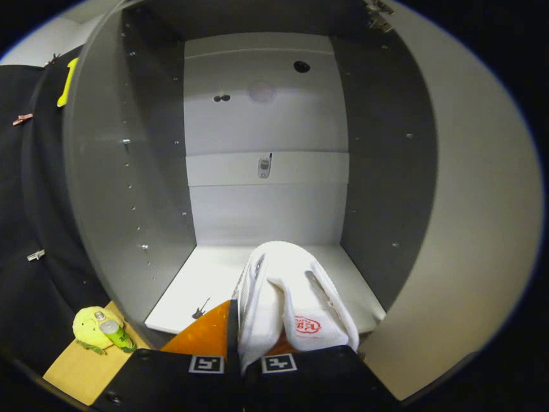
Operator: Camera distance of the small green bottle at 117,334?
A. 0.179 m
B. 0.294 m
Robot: B.
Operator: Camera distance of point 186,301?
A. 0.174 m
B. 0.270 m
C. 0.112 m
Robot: B.
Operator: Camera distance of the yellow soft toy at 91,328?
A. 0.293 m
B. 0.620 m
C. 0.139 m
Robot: A.
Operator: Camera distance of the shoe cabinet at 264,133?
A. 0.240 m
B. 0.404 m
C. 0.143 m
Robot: B.
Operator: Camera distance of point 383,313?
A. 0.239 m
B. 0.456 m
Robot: A.
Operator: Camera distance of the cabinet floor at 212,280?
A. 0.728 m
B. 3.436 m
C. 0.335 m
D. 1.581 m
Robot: C.
